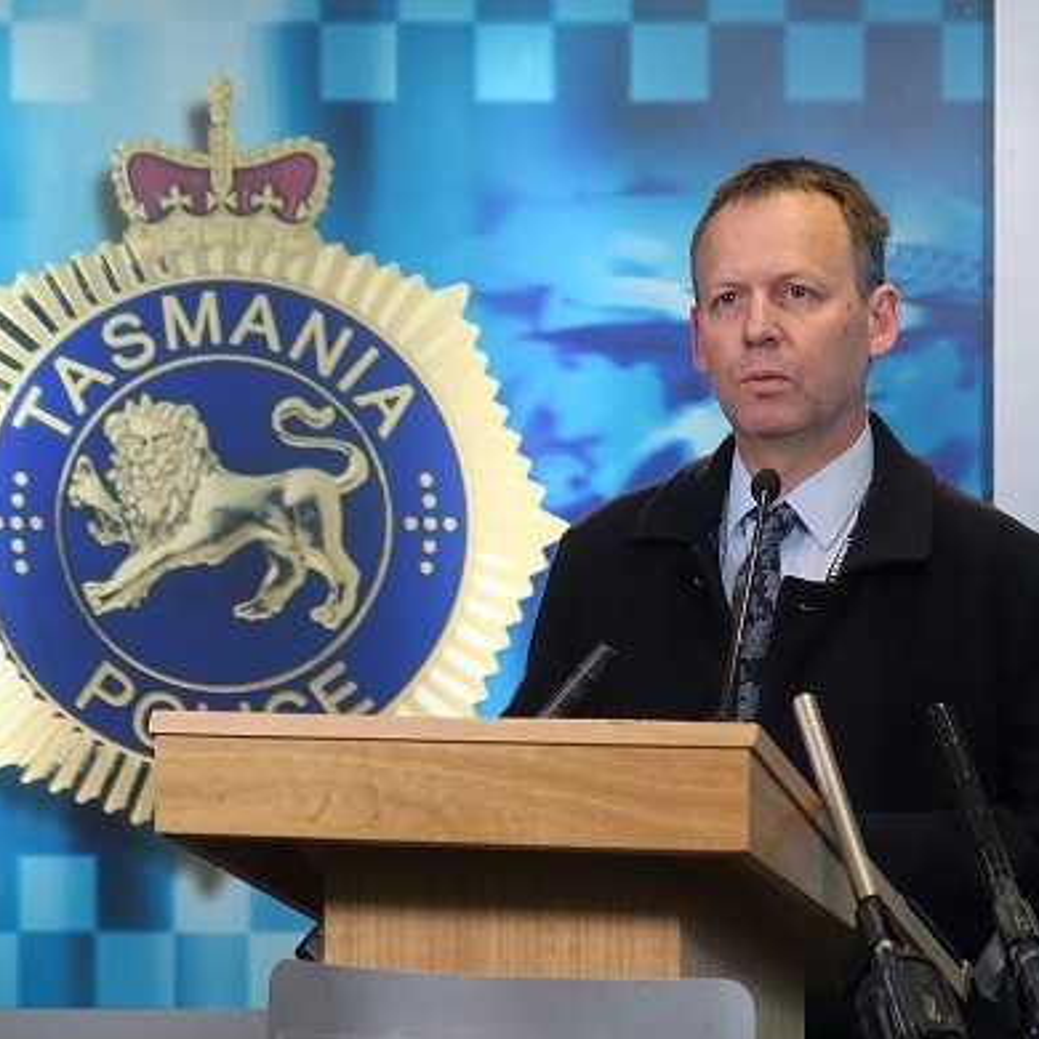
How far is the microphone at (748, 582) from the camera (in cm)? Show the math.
Edge pixels: (767, 469), (732, 720)
Physical size across the view ≈ 17.8 cm
Apparent size = √((767 - 732)² + (720 - 469)²) = 253 px
Focal length ≈ 7450 px
Depth = focal length · physical size / apparent size = 7450 · 17.8 / 253 = 524.2 cm
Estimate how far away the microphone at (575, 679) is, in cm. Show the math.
Edge pixels: (611, 644), (547, 719)
Physical size across the view ≈ 6.8 cm
Apparent size = √((611 - 547)² + (719 - 644)²) = 99 px
Depth = focal length · physical size / apparent size = 7450 · 6.8 / 99 = 511.7 cm
